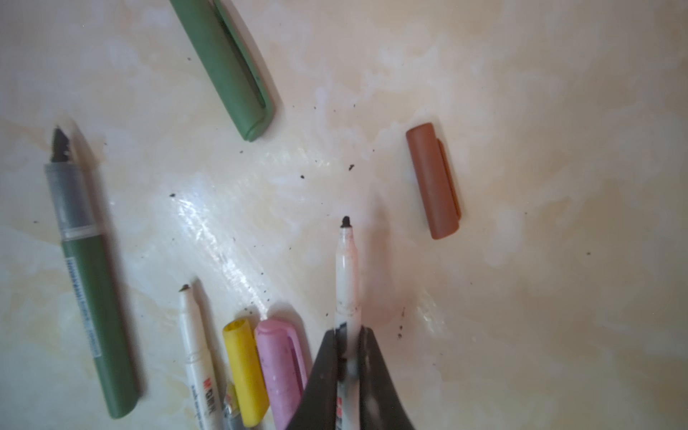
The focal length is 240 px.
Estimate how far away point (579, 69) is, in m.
0.097
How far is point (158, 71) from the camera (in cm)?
10.3
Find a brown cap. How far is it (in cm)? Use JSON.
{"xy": [428, 157], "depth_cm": 9.4}
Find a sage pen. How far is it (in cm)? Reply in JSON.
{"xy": [82, 238], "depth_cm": 10.3}
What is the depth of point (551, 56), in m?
0.097
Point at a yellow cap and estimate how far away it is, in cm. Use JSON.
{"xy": [237, 333], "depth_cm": 10.4}
